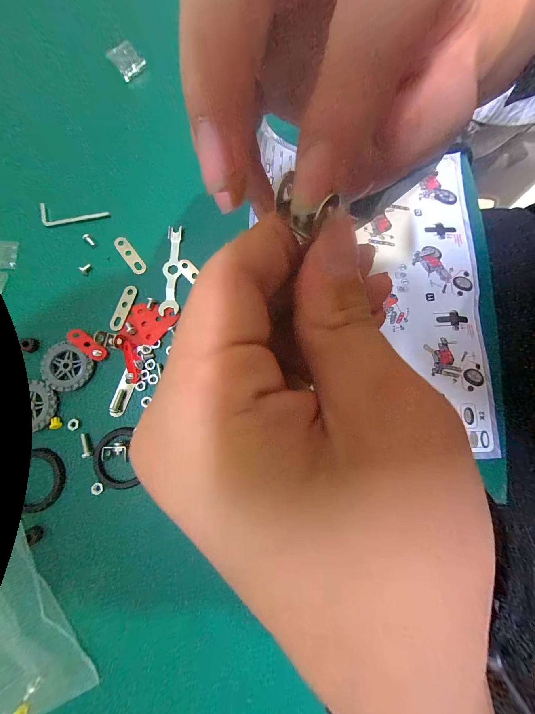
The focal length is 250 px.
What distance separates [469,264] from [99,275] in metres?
0.27

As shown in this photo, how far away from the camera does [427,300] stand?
0.18m

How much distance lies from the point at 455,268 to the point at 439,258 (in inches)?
0.54

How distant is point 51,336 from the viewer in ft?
0.56

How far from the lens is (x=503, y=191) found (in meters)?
0.53

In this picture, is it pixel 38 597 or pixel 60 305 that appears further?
pixel 60 305

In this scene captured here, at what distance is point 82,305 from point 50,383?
0.186ft

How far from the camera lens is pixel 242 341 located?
0.05m

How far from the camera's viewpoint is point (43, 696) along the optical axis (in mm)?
132

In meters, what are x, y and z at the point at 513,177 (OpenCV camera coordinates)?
(0.513, -0.373, 0.510)

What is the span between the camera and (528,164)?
0.50 meters

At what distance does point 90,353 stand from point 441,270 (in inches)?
10.02

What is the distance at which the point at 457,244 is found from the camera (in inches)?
7.21

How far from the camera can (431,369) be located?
0.17m

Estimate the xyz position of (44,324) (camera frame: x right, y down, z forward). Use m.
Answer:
(-0.157, -0.023, 0.172)

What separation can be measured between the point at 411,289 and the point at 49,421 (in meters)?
0.26

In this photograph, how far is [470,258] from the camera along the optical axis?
0.598 feet

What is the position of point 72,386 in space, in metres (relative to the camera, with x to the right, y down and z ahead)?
(-0.130, 0.020, 0.163)
